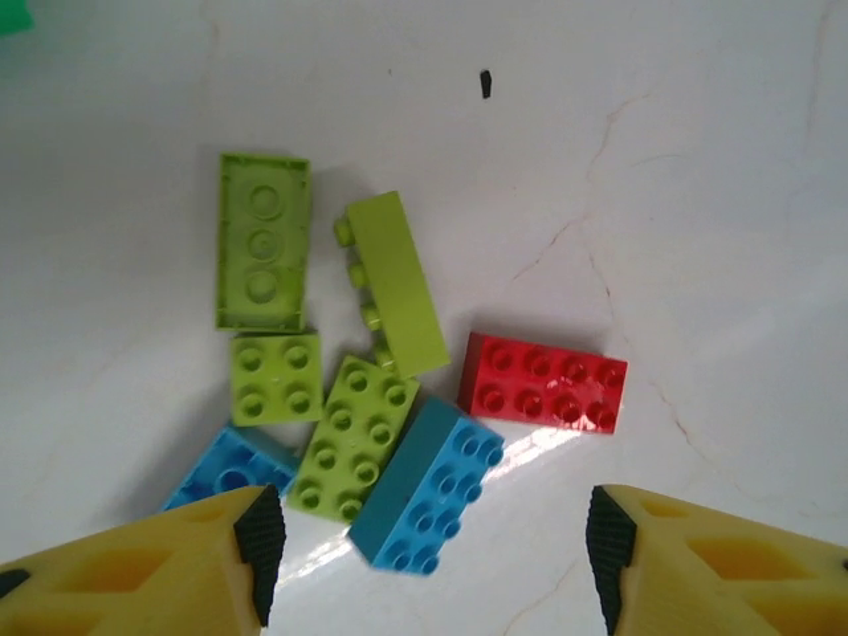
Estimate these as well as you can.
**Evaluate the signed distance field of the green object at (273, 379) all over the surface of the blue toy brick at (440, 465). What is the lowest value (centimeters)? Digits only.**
3

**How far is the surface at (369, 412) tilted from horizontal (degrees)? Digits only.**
4

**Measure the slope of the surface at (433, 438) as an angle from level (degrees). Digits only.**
61

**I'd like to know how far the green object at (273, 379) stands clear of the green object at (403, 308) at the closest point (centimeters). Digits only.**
2

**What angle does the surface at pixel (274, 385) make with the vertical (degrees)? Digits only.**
87

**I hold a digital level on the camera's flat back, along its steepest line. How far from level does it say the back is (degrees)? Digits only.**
12

